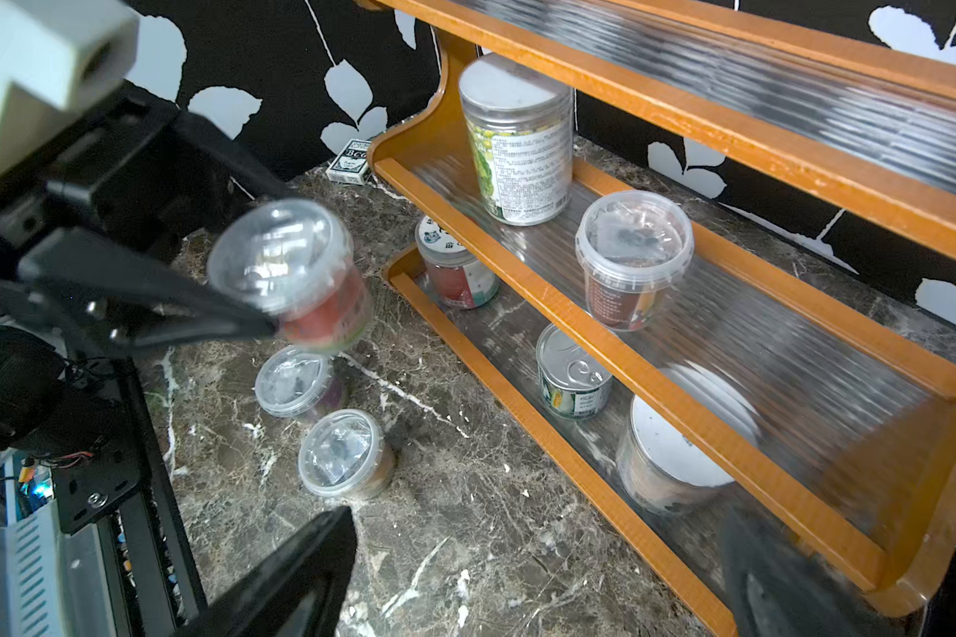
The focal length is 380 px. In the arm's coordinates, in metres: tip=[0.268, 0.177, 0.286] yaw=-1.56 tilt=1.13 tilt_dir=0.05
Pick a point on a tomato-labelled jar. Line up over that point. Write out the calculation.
Tomato-labelled jar: pixel (279, 264)
Going straight down, the gripper lands at: (553, 595)
Gap right in the image ≈ -0.138 m
Gap up in the image ≈ 0.120 m
Image right, in the arm's axes = (cos(yaw), sin(yaw)) = (cos(-1.56), sin(-1.56)) = (0.011, -1.000)
Image up, in the arm's axes = (-sin(yaw), cos(yaw)) = (1.000, 0.011)
Move = gap right × image right + gap up × image up = -0.138 × (0.011, -1.000) + 0.120 × (1.000, 0.011) = (0.118, 0.139) m
Target = tip + move = (0.268, 0.177) + (0.118, 0.139) = (0.386, 0.316) m
Length of the move = √(0.118² + 0.139²) = 0.182 m
Lined up to begin with (within 0.02 m)? 0.182 ≥ 0.02, so no
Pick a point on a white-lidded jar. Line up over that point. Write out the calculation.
White-lidded jar: pixel (515, 105)
Going straight down, the gripper lands at: (553, 595)
Gap right in the image ≈ -0.015 m
Gap up in the image ≈ 0.236 m
Image right, in the arm's axes = (cos(yaw), sin(yaw)) = (cos(-1.56), sin(-1.56)) = (0.011, -1.000)
Image up, in the arm's axes = (-sin(yaw), cos(yaw)) = (1.000, 0.011)
Move = gap right × image right + gap up × image up = -0.015 × (0.011, -1.000) + 0.236 × (1.000, 0.011) = (0.236, 0.018) m
Target = tip + move = (0.268, 0.177) + (0.236, 0.018) = (0.504, 0.195) m
Length of the move = √(0.236² + 0.018²) = 0.237 m
Lined up to begin with (within 0.02 m)? 0.237 ≥ 0.02, so no
